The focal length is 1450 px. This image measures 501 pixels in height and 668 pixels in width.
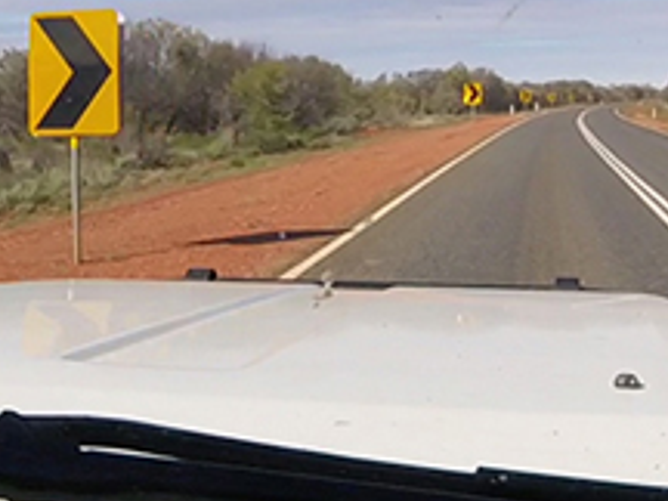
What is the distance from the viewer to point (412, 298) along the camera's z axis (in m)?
4.90

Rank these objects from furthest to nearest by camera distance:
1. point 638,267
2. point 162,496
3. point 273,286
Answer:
point 638,267
point 273,286
point 162,496

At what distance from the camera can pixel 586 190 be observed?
2623cm

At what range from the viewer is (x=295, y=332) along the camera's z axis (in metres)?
3.91

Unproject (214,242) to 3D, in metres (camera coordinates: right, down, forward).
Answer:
(-1.29, -0.09, 16.43)

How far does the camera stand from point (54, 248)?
53.1 ft

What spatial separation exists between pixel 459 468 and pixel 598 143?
48.7 m

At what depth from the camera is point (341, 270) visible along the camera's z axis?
45.2 feet

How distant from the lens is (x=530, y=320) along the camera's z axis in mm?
4300

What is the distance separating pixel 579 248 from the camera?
16.2m

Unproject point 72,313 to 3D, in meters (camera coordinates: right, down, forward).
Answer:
(-0.73, 0.18, 4.24)

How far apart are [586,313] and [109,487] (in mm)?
2674

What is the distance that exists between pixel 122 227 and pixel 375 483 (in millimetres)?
17848

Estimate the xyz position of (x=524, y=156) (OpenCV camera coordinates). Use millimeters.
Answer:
(5297, -2612, 39732)

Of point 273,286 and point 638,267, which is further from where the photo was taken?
point 638,267

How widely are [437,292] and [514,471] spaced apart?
2.96 meters

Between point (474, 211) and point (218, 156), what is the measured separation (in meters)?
22.2

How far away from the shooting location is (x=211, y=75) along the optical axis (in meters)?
47.5

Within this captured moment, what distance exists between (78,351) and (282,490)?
5.07 feet

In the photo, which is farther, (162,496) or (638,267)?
(638,267)

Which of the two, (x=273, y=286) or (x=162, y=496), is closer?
(x=162, y=496)

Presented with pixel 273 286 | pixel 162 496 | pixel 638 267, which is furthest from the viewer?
pixel 638 267

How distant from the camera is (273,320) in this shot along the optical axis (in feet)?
13.7
